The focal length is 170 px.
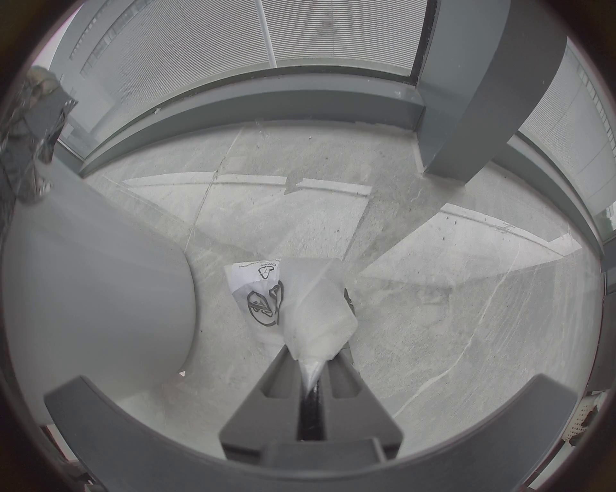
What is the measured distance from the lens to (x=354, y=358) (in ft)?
0.49

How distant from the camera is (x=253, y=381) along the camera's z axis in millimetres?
158
